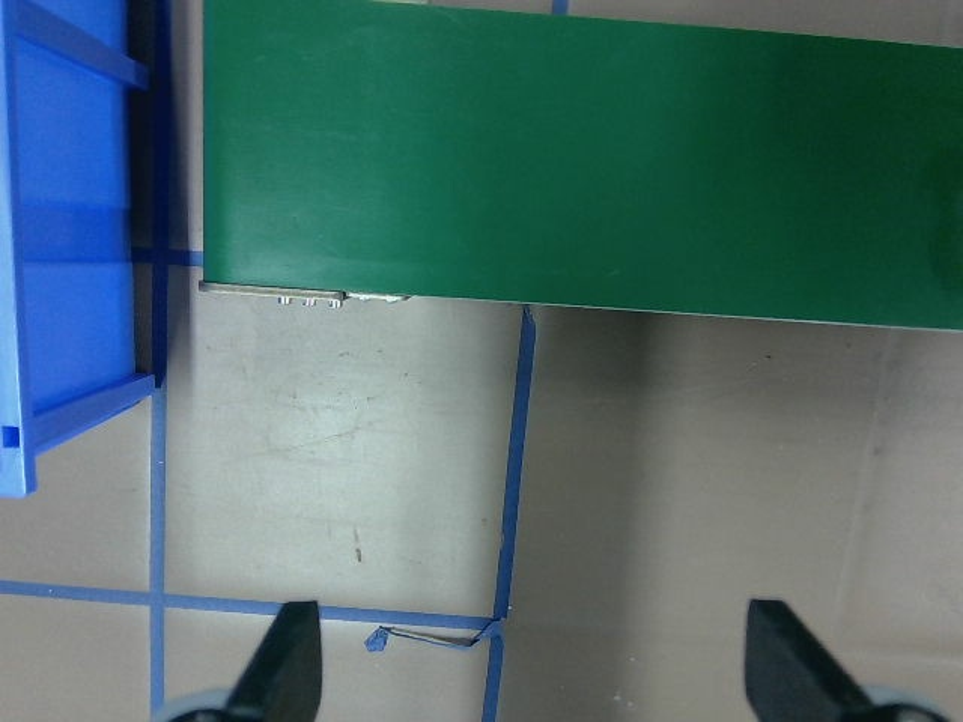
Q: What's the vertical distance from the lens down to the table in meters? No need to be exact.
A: The camera is at 0.46 metres.
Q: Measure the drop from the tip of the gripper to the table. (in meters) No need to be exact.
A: The drop is 0.31 metres.
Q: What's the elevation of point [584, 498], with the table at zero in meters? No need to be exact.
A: Its height is 0.00 metres.
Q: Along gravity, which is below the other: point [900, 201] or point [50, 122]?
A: It's point [900, 201].
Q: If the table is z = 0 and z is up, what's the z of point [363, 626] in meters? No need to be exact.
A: It's 0.00 metres up.
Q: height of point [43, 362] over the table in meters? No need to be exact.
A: It's 0.11 metres up.
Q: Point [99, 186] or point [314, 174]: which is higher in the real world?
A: It's point [314, 174].
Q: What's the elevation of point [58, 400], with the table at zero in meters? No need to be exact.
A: Its height is 0.10 metres.
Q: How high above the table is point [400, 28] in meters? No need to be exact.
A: Its height is 0.07 metres.
